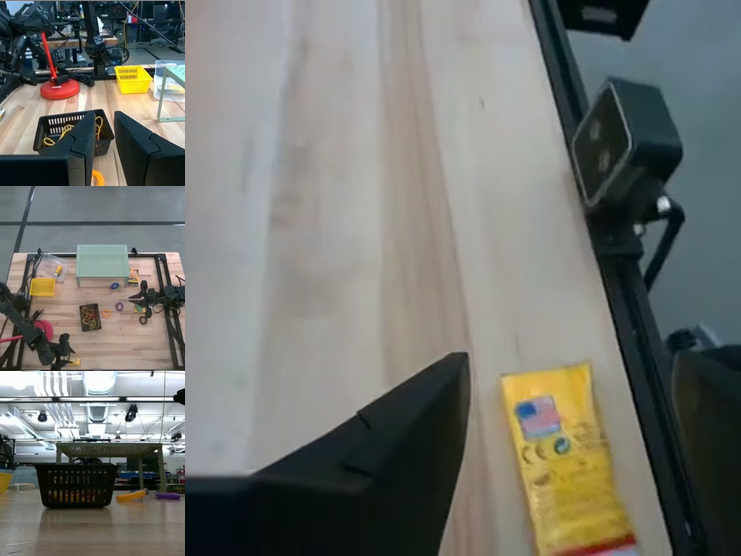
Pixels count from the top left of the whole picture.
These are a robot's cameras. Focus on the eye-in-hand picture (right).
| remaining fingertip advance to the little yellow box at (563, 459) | 4.0 centimeters |
